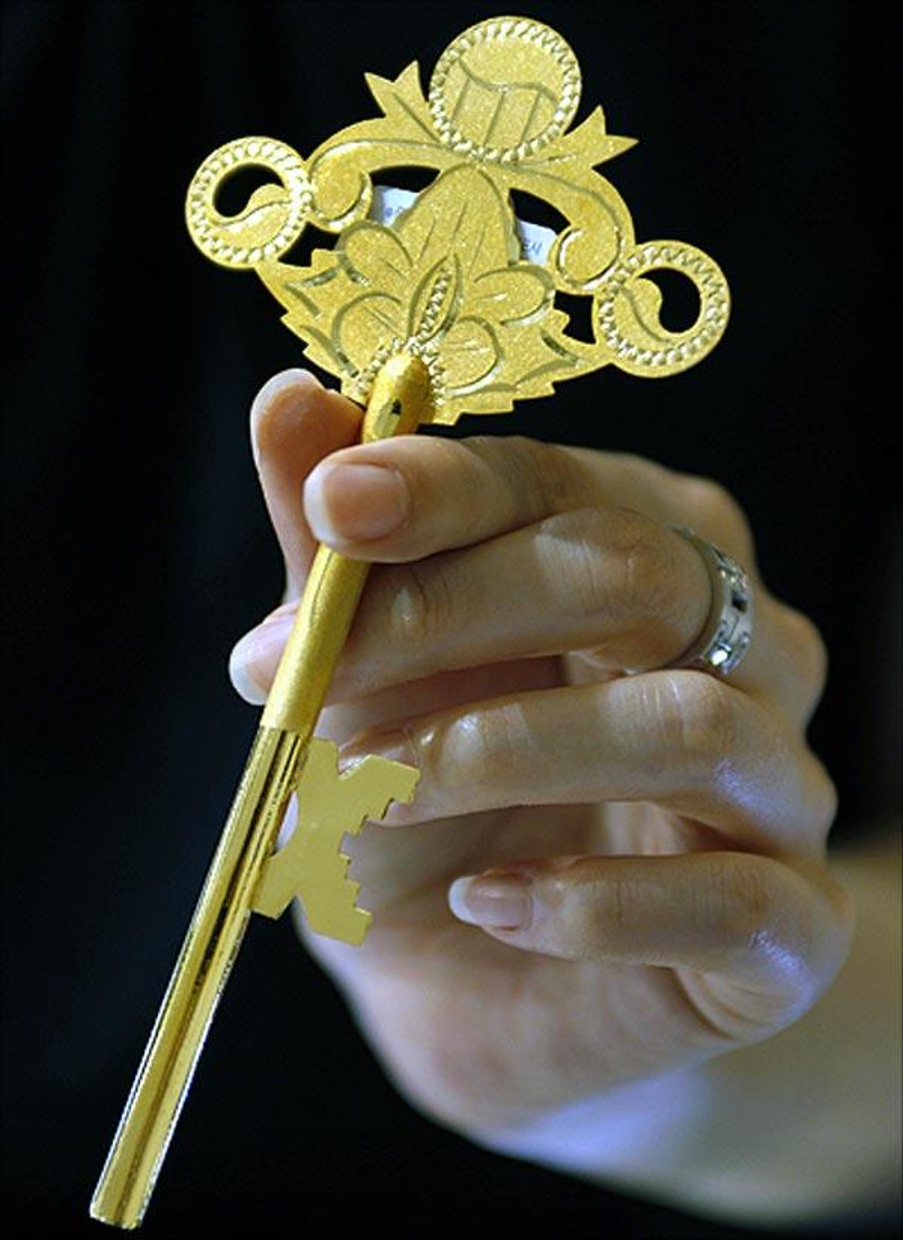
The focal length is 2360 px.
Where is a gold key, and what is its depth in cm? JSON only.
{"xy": [407, 369], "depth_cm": 34.0}
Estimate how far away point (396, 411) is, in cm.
33.9
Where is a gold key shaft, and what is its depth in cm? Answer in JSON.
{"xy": [247, 835], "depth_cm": 32.8}
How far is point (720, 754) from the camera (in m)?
0.369
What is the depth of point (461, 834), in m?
0.449
